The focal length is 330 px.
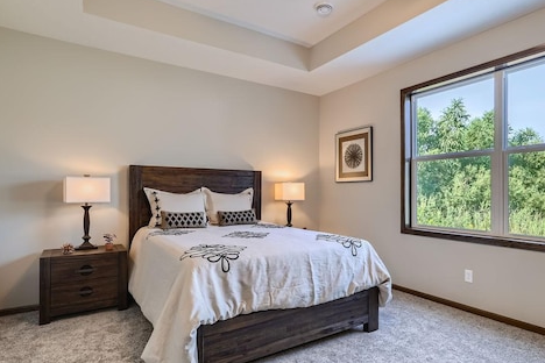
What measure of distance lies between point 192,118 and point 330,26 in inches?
74.4

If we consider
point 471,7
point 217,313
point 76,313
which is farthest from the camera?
point 76,313

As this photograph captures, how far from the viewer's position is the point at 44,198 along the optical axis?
3390 mm

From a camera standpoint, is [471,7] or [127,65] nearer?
[471,7]

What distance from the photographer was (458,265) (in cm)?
301

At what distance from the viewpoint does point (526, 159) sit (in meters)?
2.62

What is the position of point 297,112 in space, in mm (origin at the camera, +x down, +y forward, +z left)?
(-1005, 4887, -392)

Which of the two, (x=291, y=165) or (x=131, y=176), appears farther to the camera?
(x=291, y=165)

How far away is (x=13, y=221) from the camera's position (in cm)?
327

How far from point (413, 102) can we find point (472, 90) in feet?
2.17

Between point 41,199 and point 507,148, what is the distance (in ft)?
14.4

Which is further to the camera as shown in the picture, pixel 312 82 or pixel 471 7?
pixel 312 82

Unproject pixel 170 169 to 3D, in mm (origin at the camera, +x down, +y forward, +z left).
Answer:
(-125, 3905, 1147)

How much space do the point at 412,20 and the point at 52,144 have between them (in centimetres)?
355

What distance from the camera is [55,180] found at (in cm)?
344

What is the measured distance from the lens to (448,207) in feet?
10.7

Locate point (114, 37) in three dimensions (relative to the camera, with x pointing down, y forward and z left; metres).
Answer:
(-1.37, 3.42, 1.49)

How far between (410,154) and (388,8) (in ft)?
4.97

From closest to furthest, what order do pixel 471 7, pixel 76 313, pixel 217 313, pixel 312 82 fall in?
pixel 217 313
pixel 471 7
pixel 76 313
pixel 312 82

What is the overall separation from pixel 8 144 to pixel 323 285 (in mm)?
3144

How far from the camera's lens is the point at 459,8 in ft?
8.51

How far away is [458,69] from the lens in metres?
3.13

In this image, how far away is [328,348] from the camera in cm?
225
